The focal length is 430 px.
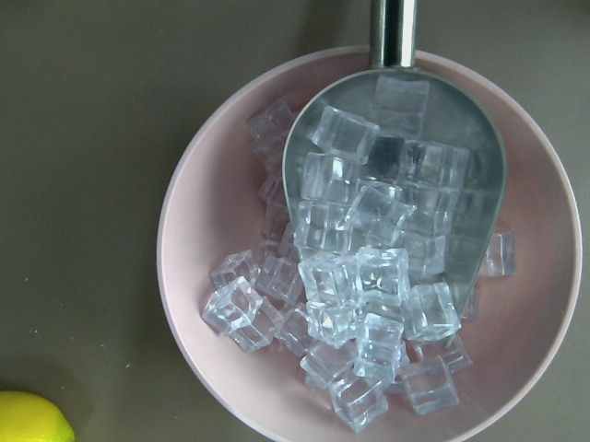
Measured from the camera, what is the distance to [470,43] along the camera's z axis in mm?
289

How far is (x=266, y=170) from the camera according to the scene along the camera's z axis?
0.274 meters

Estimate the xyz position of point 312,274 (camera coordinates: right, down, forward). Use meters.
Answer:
(0.009, 0.029, 0.220)

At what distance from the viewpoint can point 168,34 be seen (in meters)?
0.299

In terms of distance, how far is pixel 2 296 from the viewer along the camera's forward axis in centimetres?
32.2

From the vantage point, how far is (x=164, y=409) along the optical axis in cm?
32.3

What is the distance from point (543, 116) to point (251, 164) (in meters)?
0.202

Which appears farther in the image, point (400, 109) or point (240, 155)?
point (240, 155)

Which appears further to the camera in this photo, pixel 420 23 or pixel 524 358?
pixel 420 23

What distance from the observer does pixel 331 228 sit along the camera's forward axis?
8.48 inches

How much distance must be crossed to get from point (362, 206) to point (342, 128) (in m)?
0.039

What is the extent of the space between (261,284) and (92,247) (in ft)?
0.475

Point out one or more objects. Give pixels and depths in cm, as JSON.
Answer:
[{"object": "scoop", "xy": [395, 27], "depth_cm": 17.5}]

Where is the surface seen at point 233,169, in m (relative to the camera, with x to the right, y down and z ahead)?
(-0.037, -0.029, 0.251)

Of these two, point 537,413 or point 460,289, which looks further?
point 537,413

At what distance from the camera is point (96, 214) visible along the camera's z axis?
0.313 metres

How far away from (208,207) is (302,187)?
0.198 feet

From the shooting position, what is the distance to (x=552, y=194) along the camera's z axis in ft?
0.676
